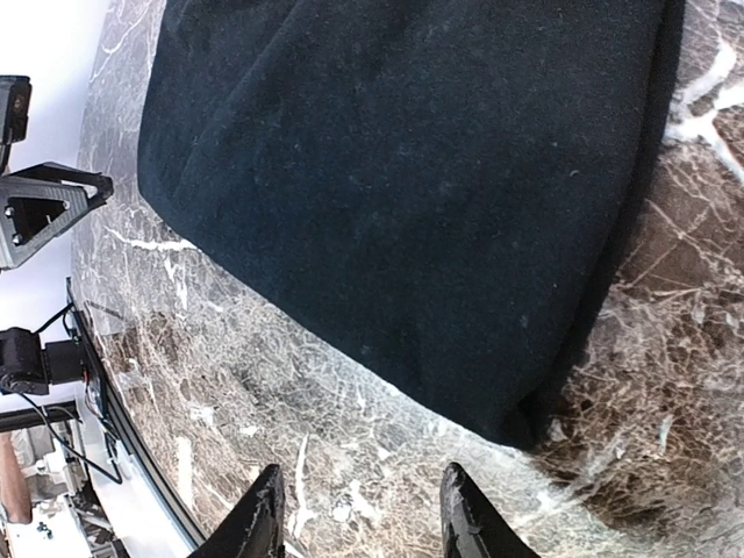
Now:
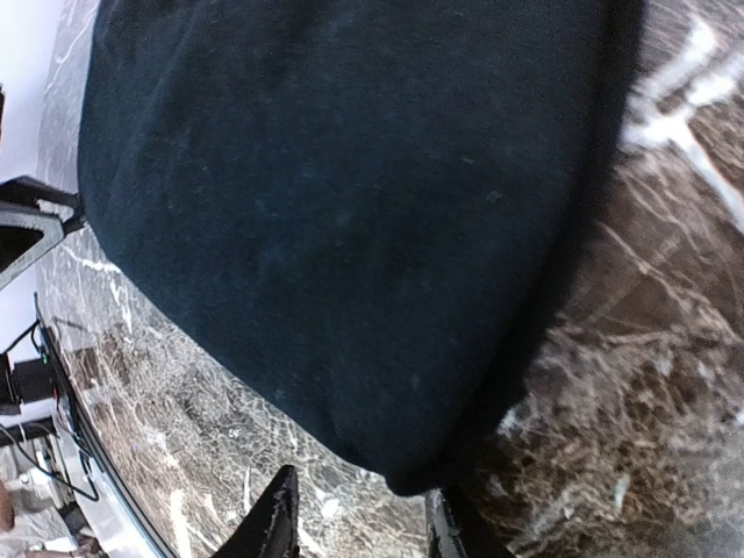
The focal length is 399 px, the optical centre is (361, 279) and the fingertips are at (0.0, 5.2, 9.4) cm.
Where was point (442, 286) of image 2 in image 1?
[533, 245]
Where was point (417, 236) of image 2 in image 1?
[508, 202]
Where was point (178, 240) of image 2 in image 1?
[262, 211]
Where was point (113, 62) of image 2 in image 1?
[184, 49]
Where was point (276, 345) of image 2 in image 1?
[363, 305]
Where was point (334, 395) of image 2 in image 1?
[420, 348]
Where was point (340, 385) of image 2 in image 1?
[427, 338]
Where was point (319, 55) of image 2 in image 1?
[415, 53]
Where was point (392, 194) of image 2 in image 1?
[490, 168]
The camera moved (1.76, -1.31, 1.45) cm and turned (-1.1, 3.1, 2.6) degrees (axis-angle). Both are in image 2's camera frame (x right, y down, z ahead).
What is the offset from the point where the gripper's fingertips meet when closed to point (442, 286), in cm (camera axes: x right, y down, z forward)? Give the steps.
Match in image 1: (533, 245)
Lens distortion: too large to triangulate
Estimated depth: about 7.5 cm
Right of the camera = (x - centre x) * depth / focal length = (442 - 361) * 7.5 / 399 = 1.5 cm
Down from the camera = (y - centre y) * depth / focal length = (286 - 279) * 7.5 / 399 = 0.1 cm
Offset = (right, down, depth) - fingertips = (1.5, 0.1, 7.5) - (0.0, 5.2, 9.4) = (1.5, -5.1, -1.9) cm
Between the fingers? no
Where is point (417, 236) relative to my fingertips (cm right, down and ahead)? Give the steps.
Match in image 1: (508, 202)
Lens distortion: too large to triangulate
Estimated depth: about 7.7 cm
Right of the camera = (x - centre x) * depth / focal length = (417 - 361) * 7.7 / 399 = 1.1 cm
Down from the camera = (y - centre y) * depth / focal length = (236 - 279) * 7.7 / 399 = -0.8 cm
Offset = (right, down, depth) - fingertips = (1.1, -0.8, 7.7) - (0.0, 5.2, 9.4) = (1.1, -6.0, -1.7) cm
Between the fingers? no
